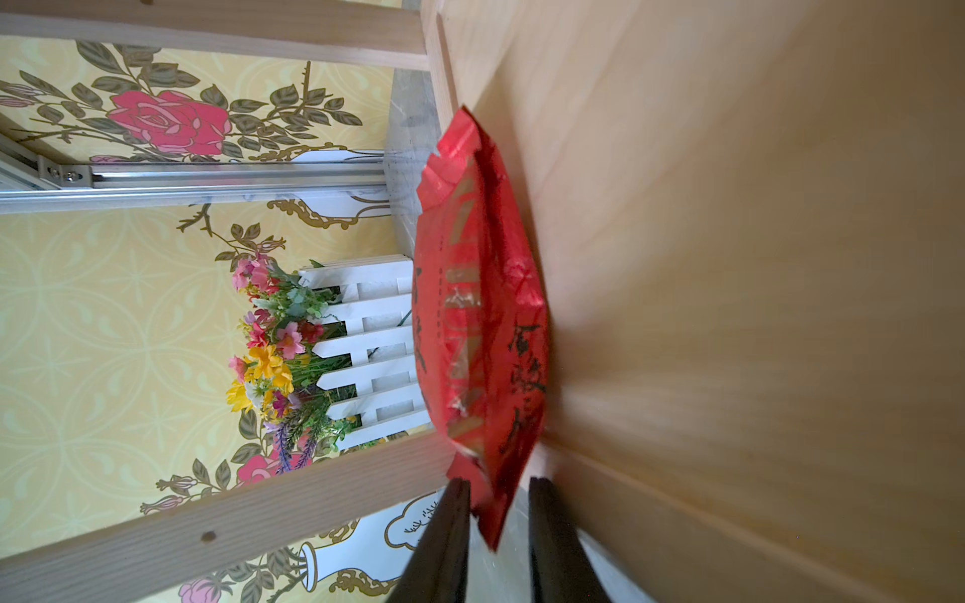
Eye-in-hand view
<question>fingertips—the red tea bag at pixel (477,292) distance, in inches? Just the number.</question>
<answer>2.1</answer>
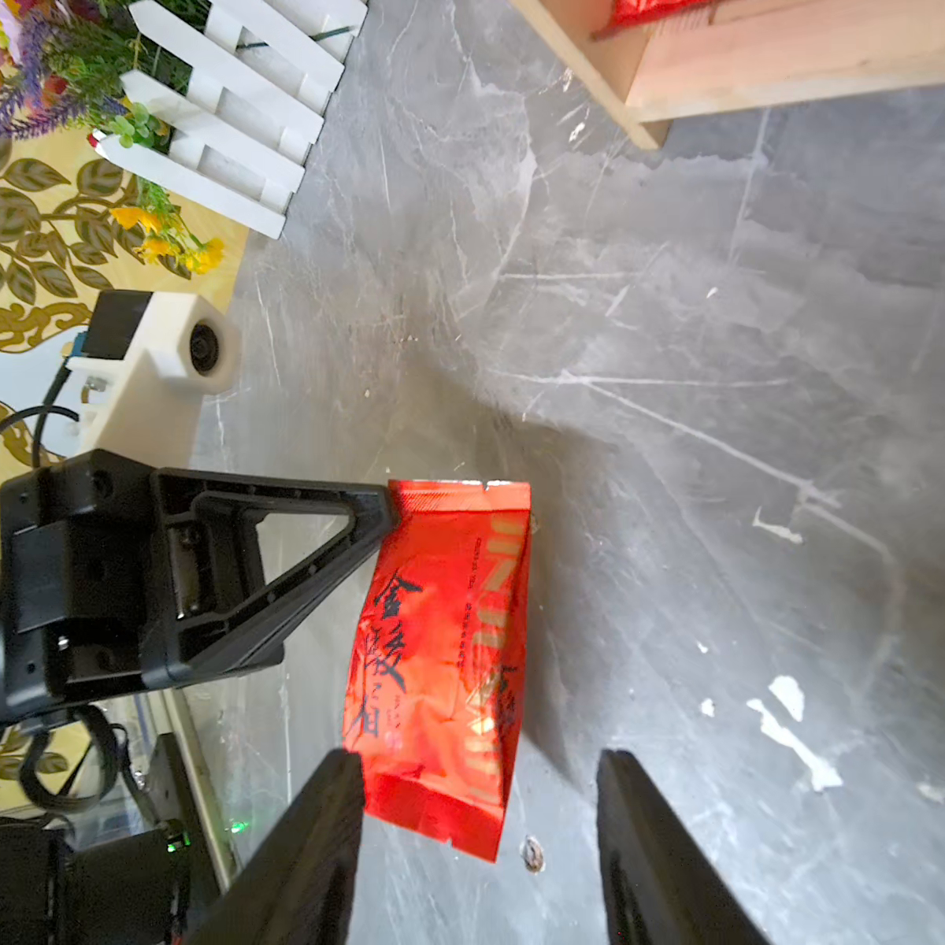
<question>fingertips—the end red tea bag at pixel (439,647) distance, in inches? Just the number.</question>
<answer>2.6</answer>
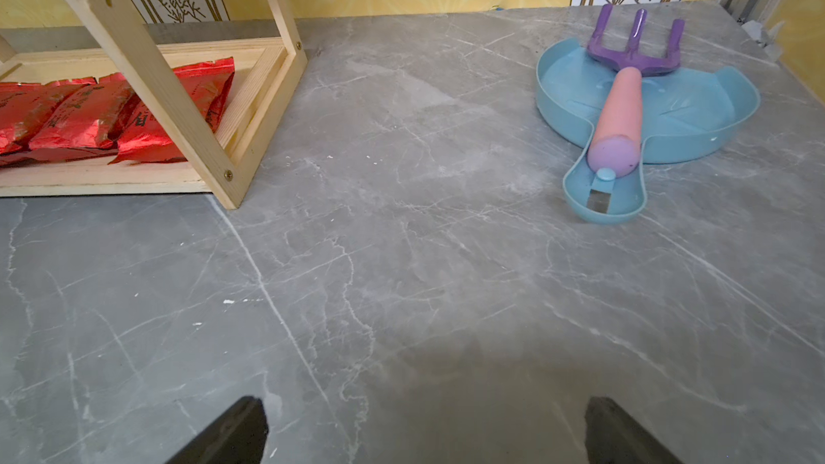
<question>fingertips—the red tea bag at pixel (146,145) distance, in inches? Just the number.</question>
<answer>9.8</answer>
